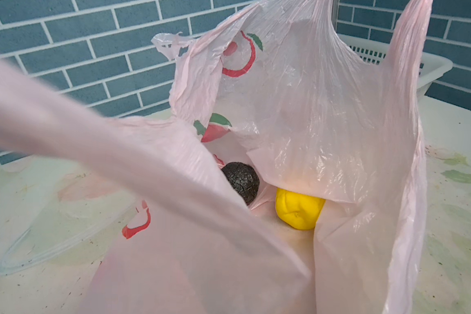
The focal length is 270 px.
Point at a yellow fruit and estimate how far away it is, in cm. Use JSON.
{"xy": [298, 209], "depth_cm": 31.9}
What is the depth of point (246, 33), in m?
0.243
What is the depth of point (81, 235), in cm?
38.6
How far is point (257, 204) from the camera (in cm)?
37.7
